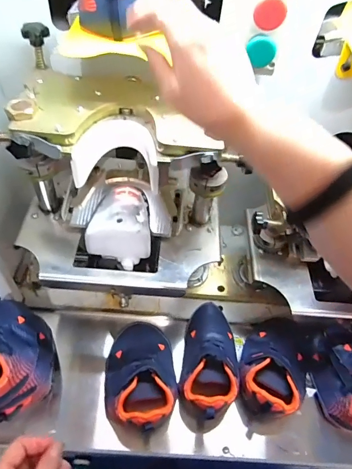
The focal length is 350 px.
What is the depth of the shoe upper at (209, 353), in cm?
59.5
